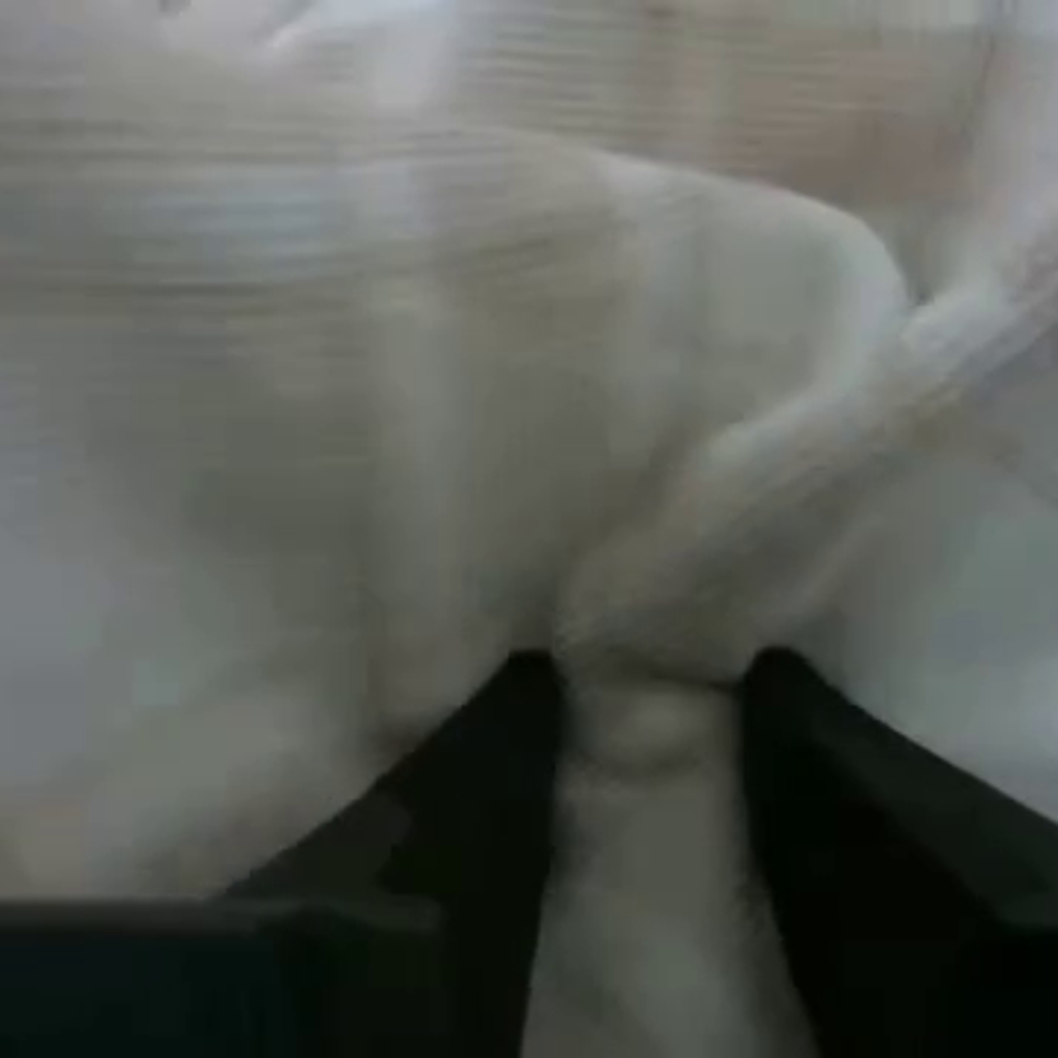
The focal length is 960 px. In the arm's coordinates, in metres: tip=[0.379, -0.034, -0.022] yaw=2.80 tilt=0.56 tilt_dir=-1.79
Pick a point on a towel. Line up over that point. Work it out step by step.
Towel: at (354, 386)
Spot straight below the gripper: (651, 704)
Offset right in the picture ~ -0.031 m
Offset up in the picture ~ 0.034 m
Picture right, in the arm's axes = (cos(yaw), sin(yaw)) = (cos(2.80), sin(2.80)) = (-0.942, 0.335)
Picture up, in the arm's axes = (-sin(yaw), cos(yaw)) = (-0.335, -0.942)
Move = offset right * picture right + offset up * picture up = -0.031 * (-0.942, 0.335) + 0.034 * (-0.335, -0.942) = (0.018, -0.042) m
New position = tip + move = (0.379, -0.034) + (0.018, -0.042) = (0.397, -0.076) m
Length of the move = sqrt(0.018**2 + (-0.042)**2) = 0.046 m
Lined up already (within 0.02 m)? 0.046 >= 0.02, so no
